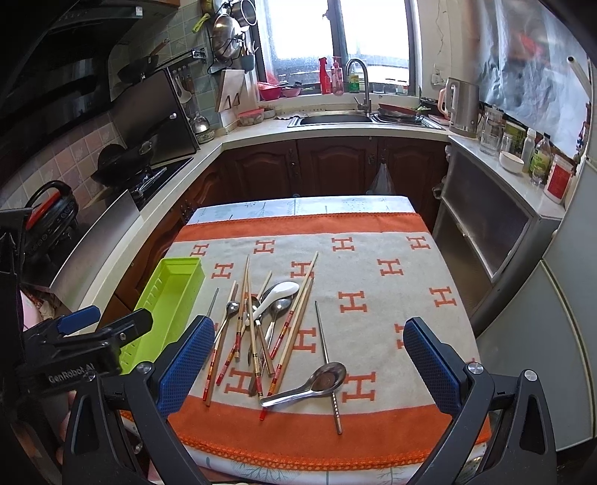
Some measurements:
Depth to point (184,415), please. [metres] 0.255
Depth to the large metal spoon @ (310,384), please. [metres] 0.289
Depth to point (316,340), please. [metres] 0.347
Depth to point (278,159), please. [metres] 0.993
